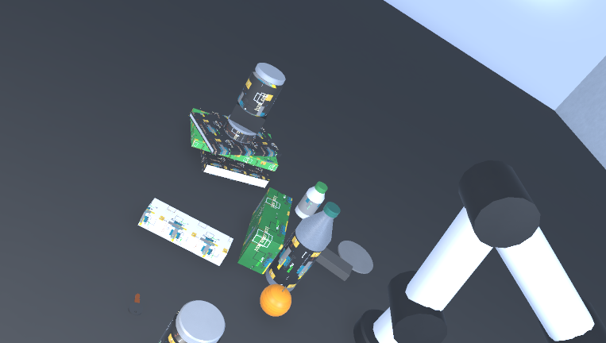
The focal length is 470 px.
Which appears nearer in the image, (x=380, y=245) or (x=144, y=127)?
(x=144, y=127)

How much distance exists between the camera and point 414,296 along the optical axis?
0.876 meters

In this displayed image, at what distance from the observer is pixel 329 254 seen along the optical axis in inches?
43.25

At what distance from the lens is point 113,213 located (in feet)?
2.940

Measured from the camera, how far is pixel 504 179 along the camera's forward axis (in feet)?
2.465

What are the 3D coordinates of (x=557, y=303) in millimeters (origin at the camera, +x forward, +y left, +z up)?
(773, -422, -219)

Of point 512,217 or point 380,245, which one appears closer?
point 512,217

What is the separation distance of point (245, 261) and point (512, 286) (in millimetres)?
968

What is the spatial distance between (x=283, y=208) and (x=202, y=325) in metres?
0.426

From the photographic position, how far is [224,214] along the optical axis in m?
1.052

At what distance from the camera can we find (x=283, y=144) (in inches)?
56.43

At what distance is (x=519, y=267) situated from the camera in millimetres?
773

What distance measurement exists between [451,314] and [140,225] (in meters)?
0.798

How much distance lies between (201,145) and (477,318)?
85.2 cm

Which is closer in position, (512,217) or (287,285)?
(512,217)

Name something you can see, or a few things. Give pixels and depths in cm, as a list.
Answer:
- bottle (303, 248): 89.8 cm
- box (186, 231): 90.2 cm
- jar (191, 332): 61.2 cm
- coaster (356, 256): 117.6 cm

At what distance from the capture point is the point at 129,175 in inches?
39.13

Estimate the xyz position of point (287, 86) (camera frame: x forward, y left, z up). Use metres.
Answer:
(1.794, 0.058, 0.323)
